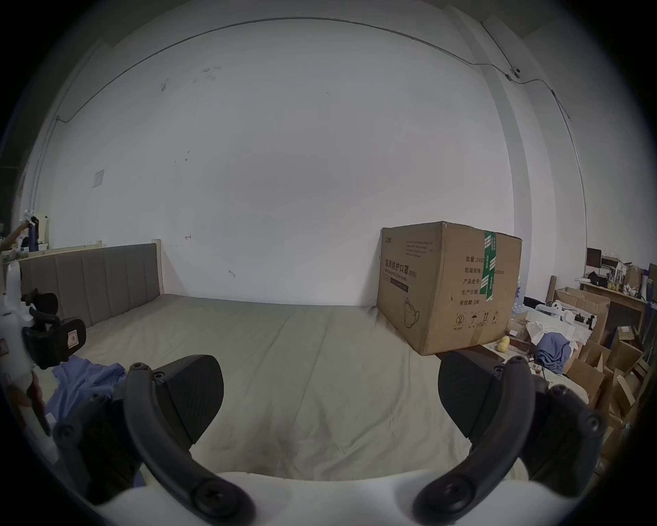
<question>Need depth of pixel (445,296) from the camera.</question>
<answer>About 61 cm.</answer>
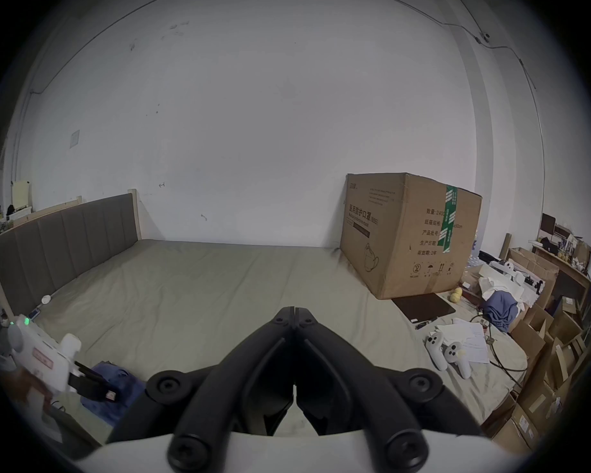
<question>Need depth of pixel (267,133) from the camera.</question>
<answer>About 99 cm.</answer>
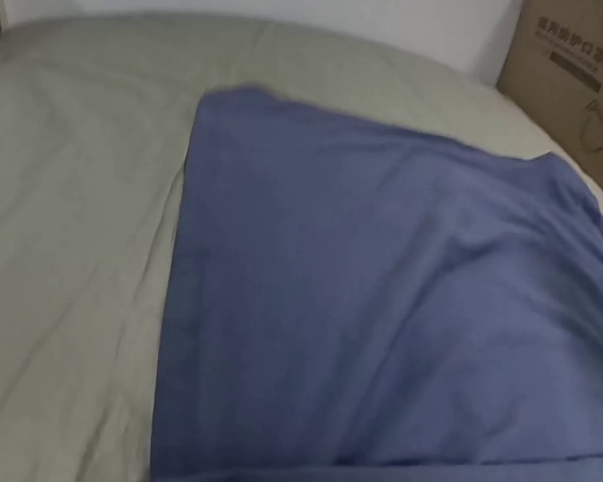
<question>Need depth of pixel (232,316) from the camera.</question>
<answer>About 20 cm.</answer>
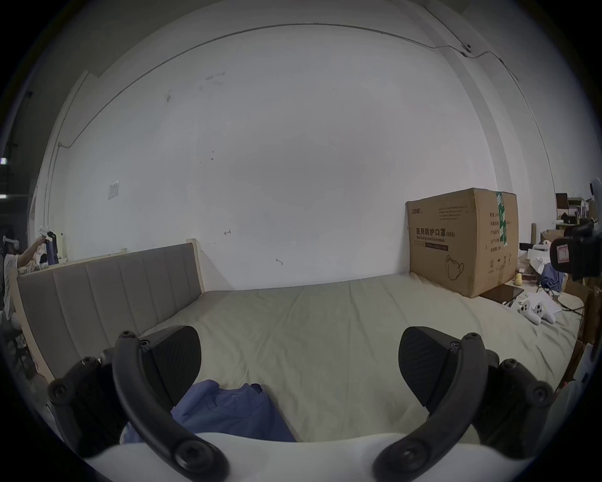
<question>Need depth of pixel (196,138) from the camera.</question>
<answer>About 109 cm.</answer>
